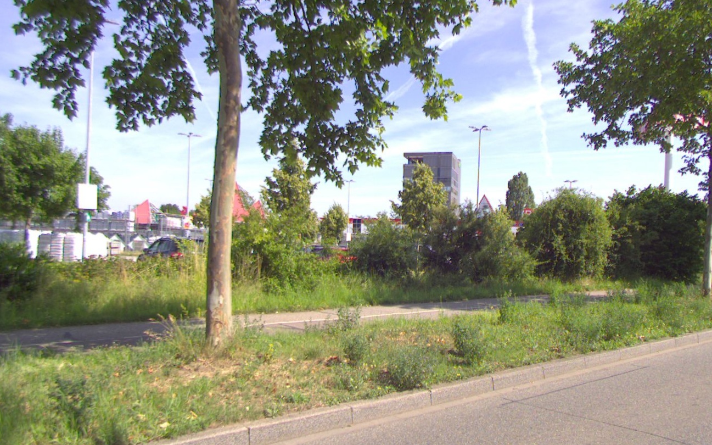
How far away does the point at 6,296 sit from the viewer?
11.4 meters

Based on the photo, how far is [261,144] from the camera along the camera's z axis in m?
9.79

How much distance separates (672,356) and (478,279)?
1303 cm

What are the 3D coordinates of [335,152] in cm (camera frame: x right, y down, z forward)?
(-31, -107, 884)

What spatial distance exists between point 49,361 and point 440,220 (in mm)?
15241

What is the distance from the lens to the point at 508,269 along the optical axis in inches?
845

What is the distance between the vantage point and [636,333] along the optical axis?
850 centimetres

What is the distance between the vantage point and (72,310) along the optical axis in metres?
11.1

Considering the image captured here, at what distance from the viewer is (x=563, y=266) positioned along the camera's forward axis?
2247cm

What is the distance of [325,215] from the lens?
171ft

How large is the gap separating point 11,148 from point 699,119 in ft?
104

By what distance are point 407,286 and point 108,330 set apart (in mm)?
9585

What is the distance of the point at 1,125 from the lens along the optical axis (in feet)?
99.0

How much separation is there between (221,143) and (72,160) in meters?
30.3

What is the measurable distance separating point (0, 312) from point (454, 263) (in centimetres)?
1340

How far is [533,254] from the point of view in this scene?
820 inches

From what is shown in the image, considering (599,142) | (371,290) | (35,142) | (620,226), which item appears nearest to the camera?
(371,290)

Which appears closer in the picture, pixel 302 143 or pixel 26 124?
pixel 302 143

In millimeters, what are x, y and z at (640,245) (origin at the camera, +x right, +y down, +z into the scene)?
(16009, 1220, 29589)

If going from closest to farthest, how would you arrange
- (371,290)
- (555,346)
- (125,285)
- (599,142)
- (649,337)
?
1. (555,346)
2. (649,337)
3. (125,285)
4. (371,290)
5. (599,142)

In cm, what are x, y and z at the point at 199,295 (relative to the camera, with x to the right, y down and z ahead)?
(-362, 166, 1291)

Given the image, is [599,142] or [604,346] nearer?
[604,346]

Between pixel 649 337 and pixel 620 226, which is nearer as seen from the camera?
pixel 649 337
